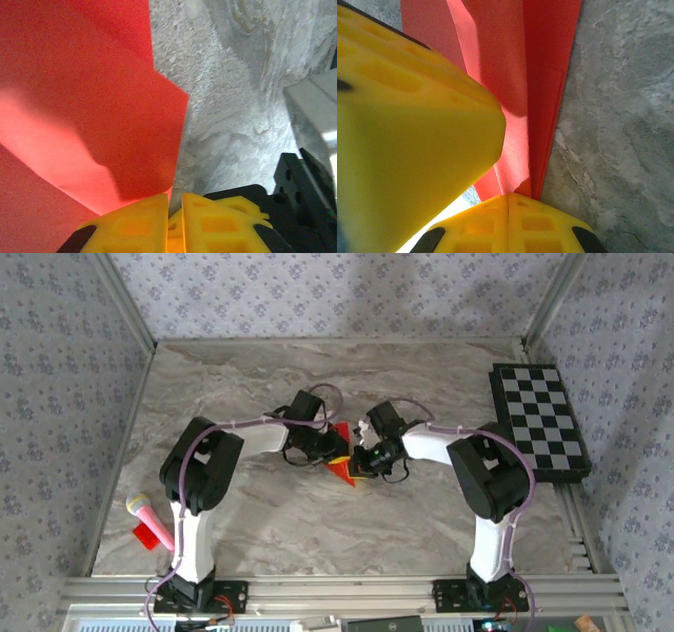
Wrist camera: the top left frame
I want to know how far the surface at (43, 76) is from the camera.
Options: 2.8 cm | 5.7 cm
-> 5.7 cm
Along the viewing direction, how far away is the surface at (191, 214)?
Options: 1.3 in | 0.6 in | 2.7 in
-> 2.7 in
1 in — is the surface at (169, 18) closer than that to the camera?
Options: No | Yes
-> No
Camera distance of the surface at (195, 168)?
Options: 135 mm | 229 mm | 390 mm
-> 135 mm
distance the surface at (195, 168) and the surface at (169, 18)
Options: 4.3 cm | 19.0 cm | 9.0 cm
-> 9.0 cm
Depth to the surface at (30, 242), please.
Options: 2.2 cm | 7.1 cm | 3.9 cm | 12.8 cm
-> 7.1 cm
